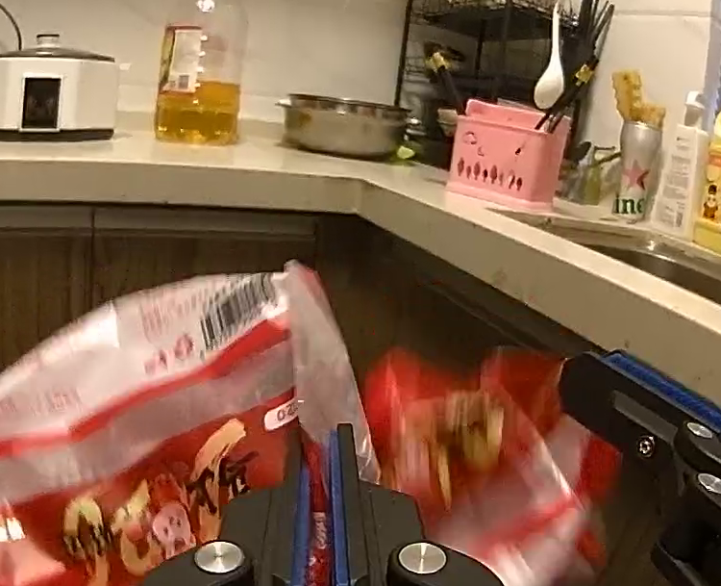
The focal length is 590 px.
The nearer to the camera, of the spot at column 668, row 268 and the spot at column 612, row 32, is the spot at column 668, row 268.
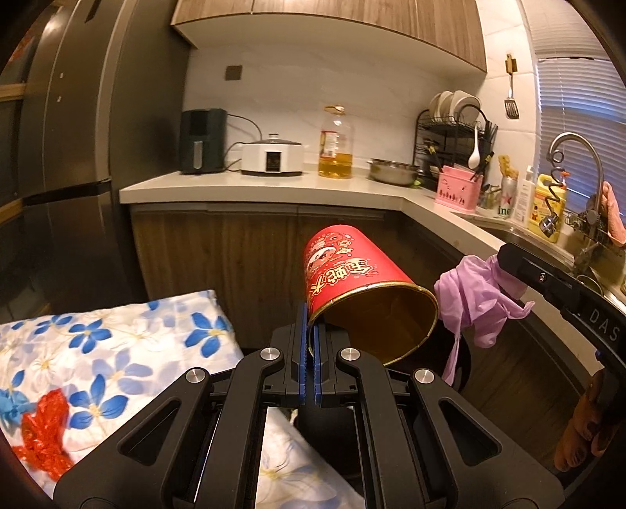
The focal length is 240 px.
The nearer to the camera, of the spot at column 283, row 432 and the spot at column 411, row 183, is the spot at column 283, row 432.
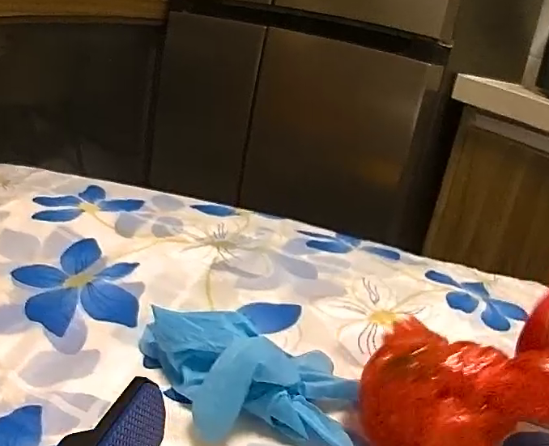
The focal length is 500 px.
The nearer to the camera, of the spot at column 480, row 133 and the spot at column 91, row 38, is the spot at column 480, row 133.
